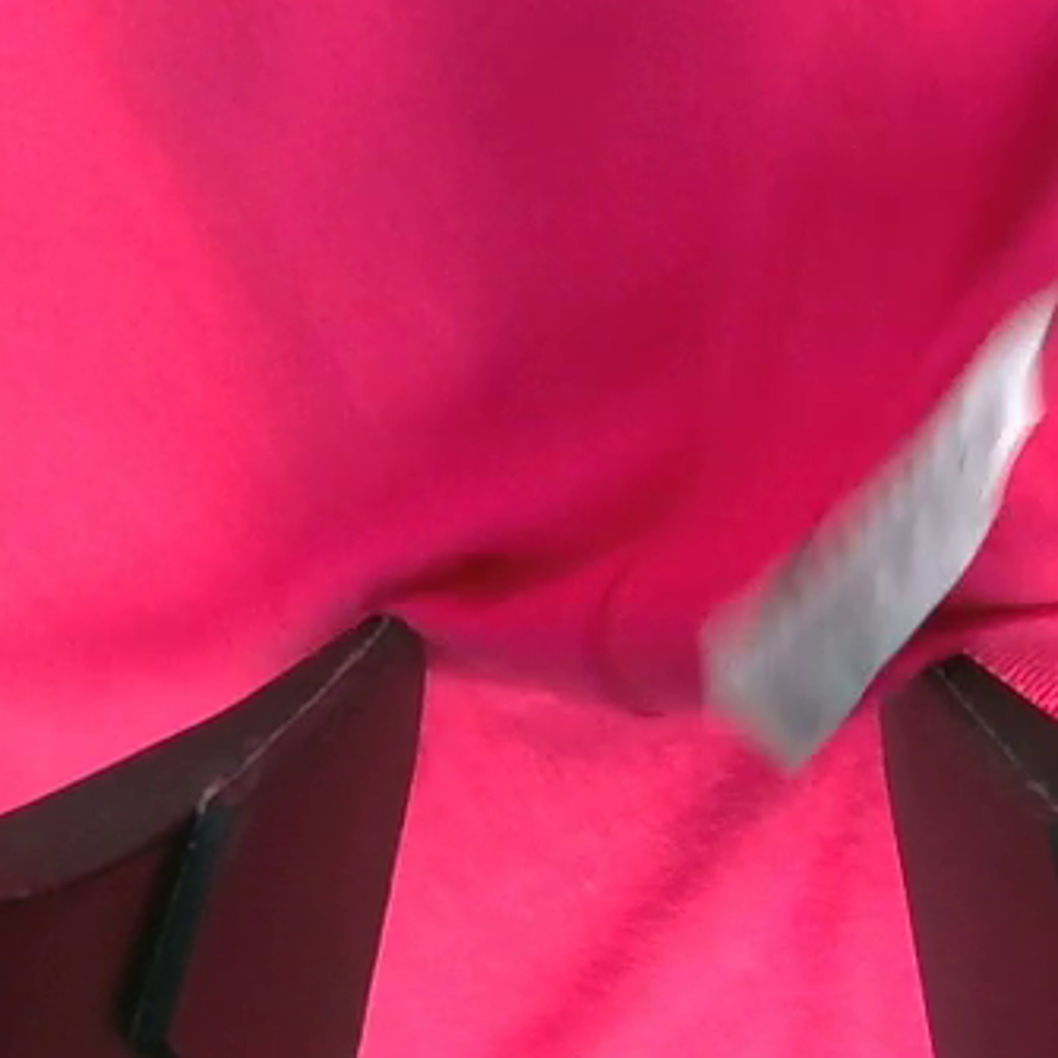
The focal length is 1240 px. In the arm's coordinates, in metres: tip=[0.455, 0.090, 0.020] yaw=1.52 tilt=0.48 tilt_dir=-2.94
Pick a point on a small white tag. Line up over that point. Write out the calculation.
Small white tag: at (882, 551)
Where the gripper would land: (641, 649)
Offset right in the image ≈ 0.027 m
Offset up in the image ≈ 0.019 m
Image right, in the arm's axes = (cos(yaw), sin(yaw)) = (cos(1.52), sin(1.52)) = (0.051, 0.999)
Image up, in the arm's axes = (-sin(yaw), cos(yaw)) = (-0.999, 0.051)
Move = offset right * image right + offset up * image up = 0.027 * (0.051, 0.999) + 0.019 * (-0.999, 0.051) = (-0.018, 0.028) m
Goal = tip + move = (0.455, 0.090) + (-0.018, 0.028) = (0.437, 0.118) m
Length of the move = sqrt((-0.018)^2 + 0.028^2) = 0.033 m
Lined up before the move (within 0.02 m)? 0.033 >= 0.02, so no
